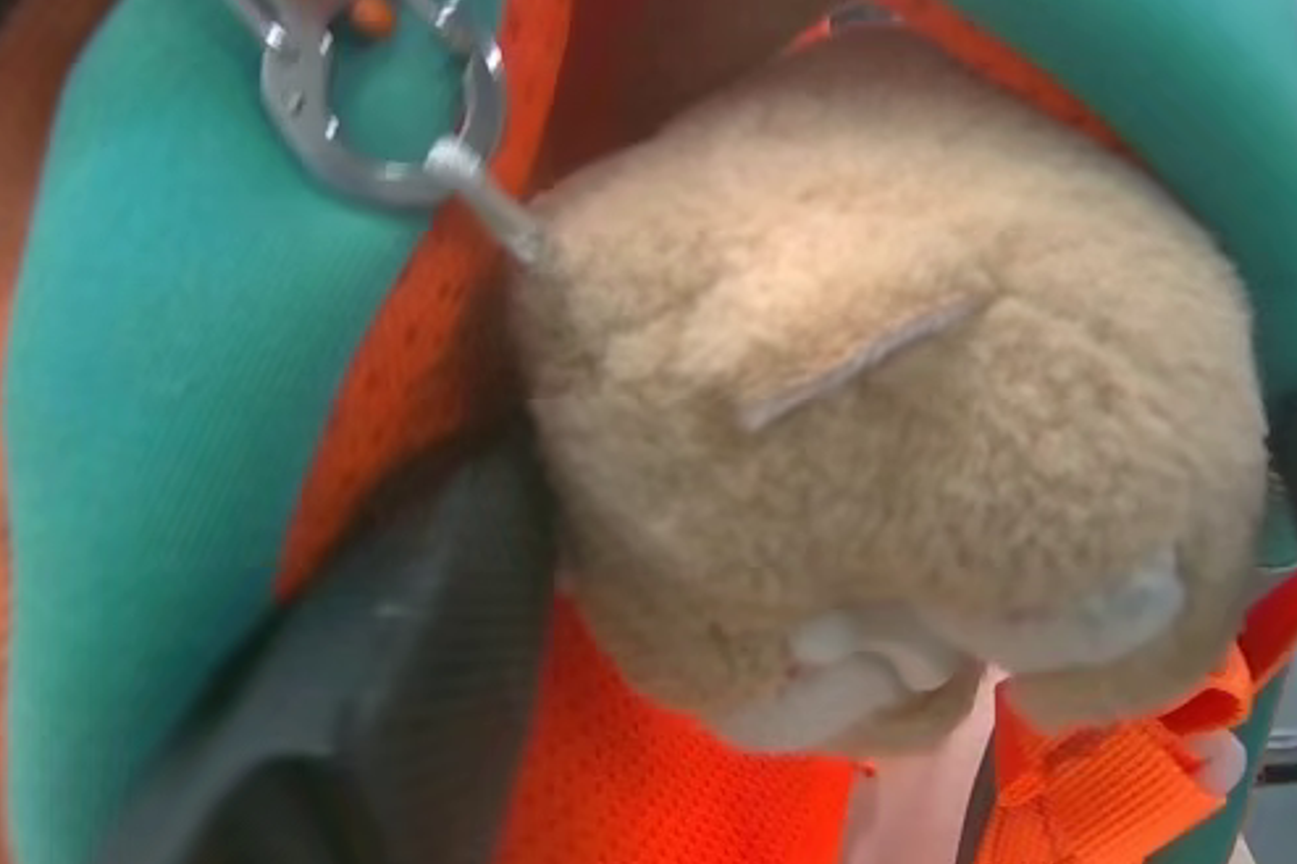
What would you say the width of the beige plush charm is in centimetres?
Something like 5.5 centimetres.
